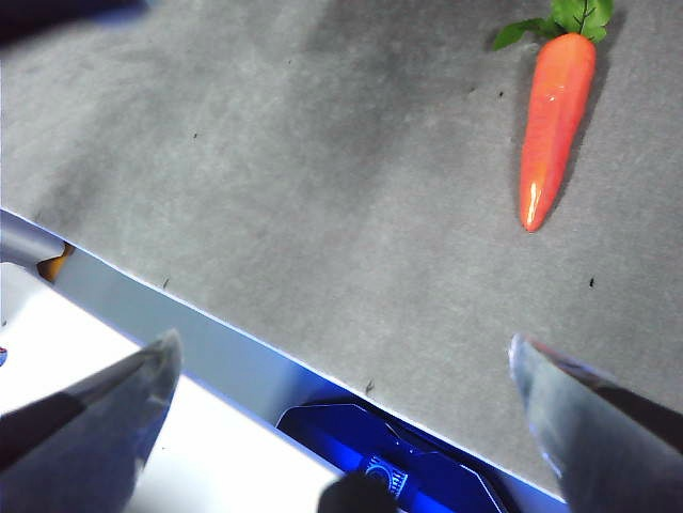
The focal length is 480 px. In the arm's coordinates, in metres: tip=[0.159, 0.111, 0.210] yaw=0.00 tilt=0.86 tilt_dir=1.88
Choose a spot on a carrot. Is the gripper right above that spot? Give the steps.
Carrot: pixel (553, 123)
Where the gripper would land: (453, 424)
Gap right in the picture ≈ 0.088 m
Gap up in the picture ≈ 0.187 m
Picture right, in the arm's axes = (cos(yaw), sin(yaw)) = (cos(0.00), sin(0.00)) = (1.000, 0.000)
Picture up, in the arm's axes = (-sin(yaw), cos(yaw)) = (0.000, 1.000)
Move = gap right * picture right + gap up * picture up = 0.088 * (1.000, 0.000) + 0.187 * (0.000, 1.000) = (0.088, 0.187) m
New position = tip + move = (0.159, 0.111) + (0.088, 0.187) = (0.247, 0.298) m
Distance to move = sqrt(0.088^2 + 0.187^2) = 0.207 m
Lined up (within 0.02 m)? 0.207 >= 0.02, so no
